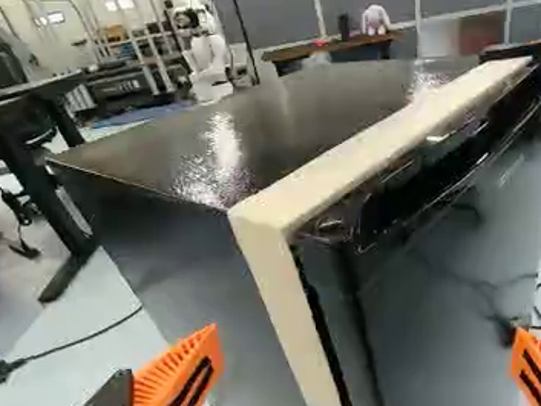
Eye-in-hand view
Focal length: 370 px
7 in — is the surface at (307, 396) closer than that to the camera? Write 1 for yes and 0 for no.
0
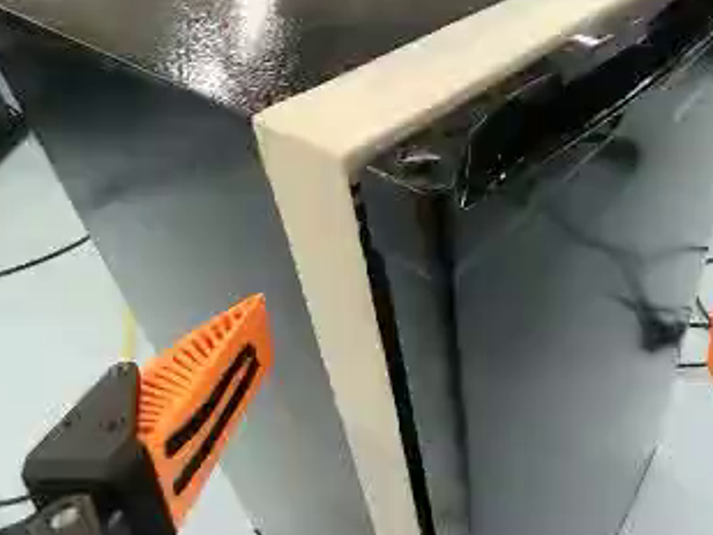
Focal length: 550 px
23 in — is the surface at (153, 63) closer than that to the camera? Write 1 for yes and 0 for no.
1
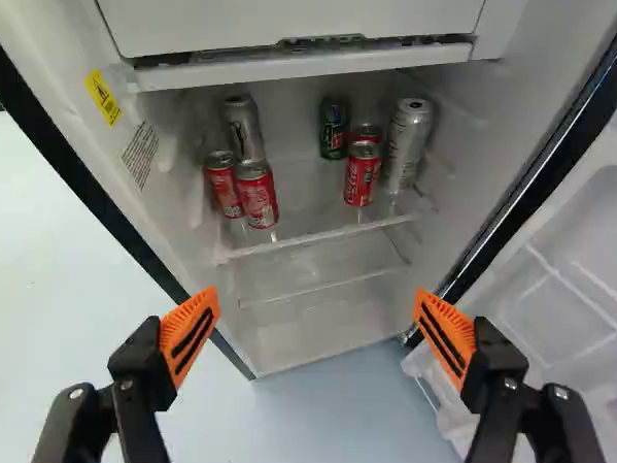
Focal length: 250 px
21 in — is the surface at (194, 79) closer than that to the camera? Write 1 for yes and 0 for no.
1
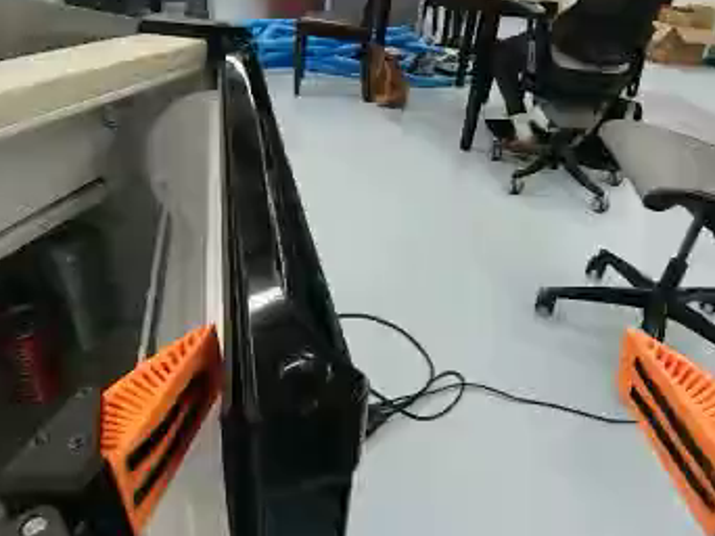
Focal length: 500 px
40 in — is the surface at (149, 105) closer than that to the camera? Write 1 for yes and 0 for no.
1
